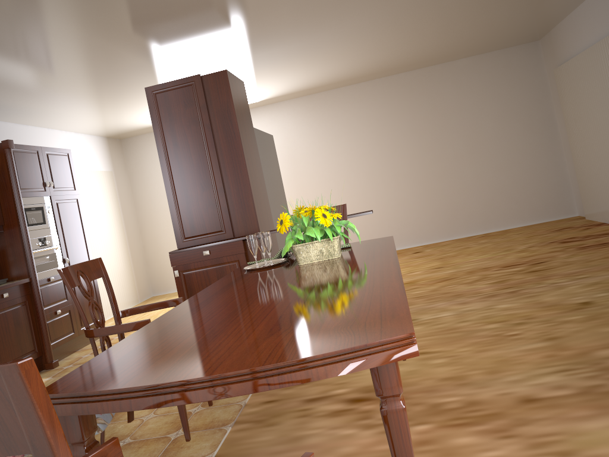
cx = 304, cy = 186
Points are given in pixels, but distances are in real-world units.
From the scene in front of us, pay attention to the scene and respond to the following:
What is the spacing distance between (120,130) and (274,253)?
3.78m

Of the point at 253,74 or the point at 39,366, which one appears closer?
the point at 39,366

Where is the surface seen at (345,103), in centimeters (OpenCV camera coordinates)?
(59, -119, 760)

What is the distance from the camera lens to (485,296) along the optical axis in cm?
399

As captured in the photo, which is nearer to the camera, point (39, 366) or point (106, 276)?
point (106, 276)

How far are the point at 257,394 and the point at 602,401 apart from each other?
1.70 m

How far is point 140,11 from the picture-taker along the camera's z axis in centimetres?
349

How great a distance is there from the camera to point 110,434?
2771 mm

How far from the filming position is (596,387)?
2.19 m

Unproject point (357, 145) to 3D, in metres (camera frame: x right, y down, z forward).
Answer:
(0.77, -0.59, 7.58)

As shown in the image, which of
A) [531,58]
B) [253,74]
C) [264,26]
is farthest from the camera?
[531,58]

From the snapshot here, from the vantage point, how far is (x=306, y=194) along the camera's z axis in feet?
25.2

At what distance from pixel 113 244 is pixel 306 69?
3.61 meters

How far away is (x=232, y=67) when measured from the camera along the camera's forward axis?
533 centimetres

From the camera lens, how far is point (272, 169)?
5.43m

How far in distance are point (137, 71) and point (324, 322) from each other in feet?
13.9

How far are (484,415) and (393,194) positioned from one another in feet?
17.9

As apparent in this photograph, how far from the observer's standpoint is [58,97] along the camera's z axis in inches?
201

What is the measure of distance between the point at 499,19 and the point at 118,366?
5.61 m

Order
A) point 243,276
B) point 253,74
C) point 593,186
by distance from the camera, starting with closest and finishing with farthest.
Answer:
point 243,276
point 253,74
point 593,186

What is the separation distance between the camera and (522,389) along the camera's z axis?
232 cm

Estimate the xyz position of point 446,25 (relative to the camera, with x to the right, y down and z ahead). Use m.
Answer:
(1.47, -1.66, 5.43)
